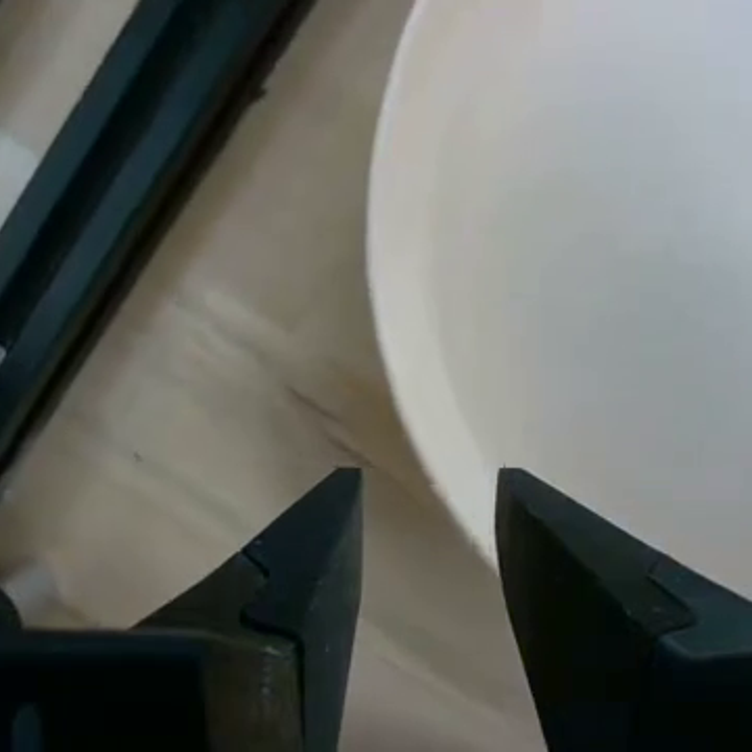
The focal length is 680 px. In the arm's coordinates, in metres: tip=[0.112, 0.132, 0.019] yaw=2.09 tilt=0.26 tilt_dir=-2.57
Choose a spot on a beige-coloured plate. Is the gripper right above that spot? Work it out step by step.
Beige-coloured plate: at (702, 249)
Going straight down, the gripper lands at: (430, 468)
Error right in the image ≈ 0.058 m
Error up in the image ≈ 0.043 m
Image right, in the arm's axes = (cos(yaw), sin(yaw)) = (cos(2.09), sin(2.09)) = (-0.496, 0.868)
Image up, in the arm's axes = (-sin(yaw), cos(yaw)) = (-0.868, -0.496)
Move = error right * image right + error up * image up = 0.058 * (-0.496, 0.868) + 0.043 * (-0.868, -0.496) = (-0.066, 0.029) m
New position = tip + move = (0.112, 0.132) + (-0.066, 0.029) = (0.046, 0.161) m
Distance to move = sqrt((-0.066)^2 + 0.029^2) = 0.072 m
Lined up (within 0.02 m)? 0.072 >= 0.02, so no
